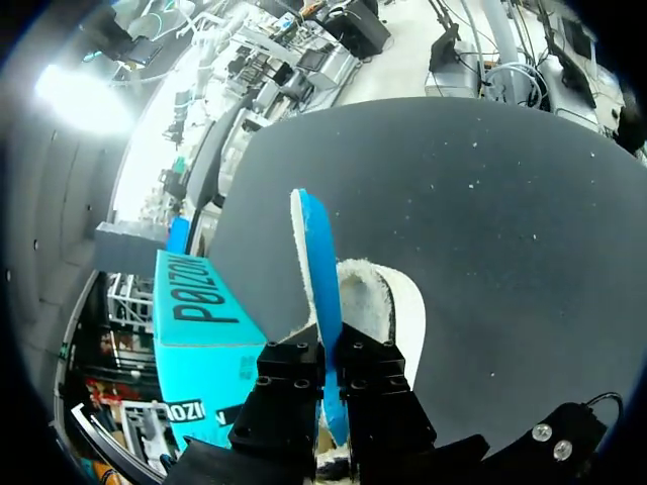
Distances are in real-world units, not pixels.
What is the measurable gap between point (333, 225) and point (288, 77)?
7.453 feet

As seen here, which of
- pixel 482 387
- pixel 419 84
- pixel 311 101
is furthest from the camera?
pixel 311 101

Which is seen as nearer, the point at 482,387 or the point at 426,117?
the point at 482,387

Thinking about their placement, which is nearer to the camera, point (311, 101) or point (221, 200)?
point (221, 200)

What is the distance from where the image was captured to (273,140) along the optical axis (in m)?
0.40

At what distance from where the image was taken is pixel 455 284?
0.14 m

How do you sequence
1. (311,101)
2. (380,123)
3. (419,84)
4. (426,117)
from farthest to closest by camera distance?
(311,101), (419,84), (380,123), (426,117)

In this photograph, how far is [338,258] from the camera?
21.9 cm

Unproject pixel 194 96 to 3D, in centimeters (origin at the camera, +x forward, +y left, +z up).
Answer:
(83.0, 81.0, 91.2)

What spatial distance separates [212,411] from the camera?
21.7 centimetres

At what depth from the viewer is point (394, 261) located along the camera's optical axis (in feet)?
0.58

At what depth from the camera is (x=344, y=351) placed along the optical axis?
0.08m

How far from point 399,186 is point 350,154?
0.282ft

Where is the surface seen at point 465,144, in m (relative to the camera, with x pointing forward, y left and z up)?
(0.144, -0.119, 0.092)

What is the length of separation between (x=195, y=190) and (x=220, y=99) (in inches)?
146.59

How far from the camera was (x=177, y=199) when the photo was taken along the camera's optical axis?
3.82 metres

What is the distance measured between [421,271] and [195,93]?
1443 millimetres

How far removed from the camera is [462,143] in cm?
14.6

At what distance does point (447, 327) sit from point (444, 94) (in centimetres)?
93.9

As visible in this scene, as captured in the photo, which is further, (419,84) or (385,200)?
(419,84)

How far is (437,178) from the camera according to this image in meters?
0.16

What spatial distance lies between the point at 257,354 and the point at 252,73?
3964mm

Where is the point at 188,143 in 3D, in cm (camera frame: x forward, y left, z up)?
(361.9, 321.6, 238.7)
